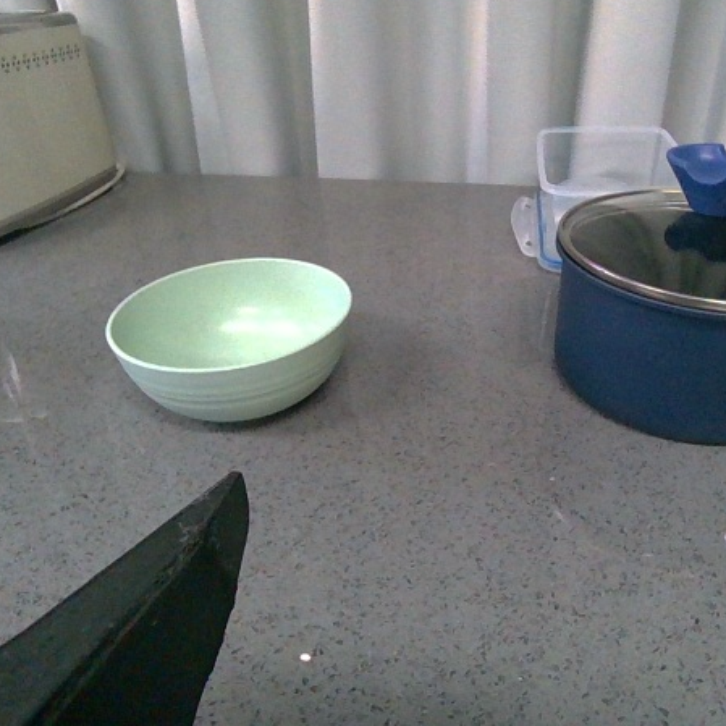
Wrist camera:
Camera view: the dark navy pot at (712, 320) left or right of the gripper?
right
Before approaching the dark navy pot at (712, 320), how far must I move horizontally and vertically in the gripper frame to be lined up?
right: 11.8 cm, down: 7.4 cm
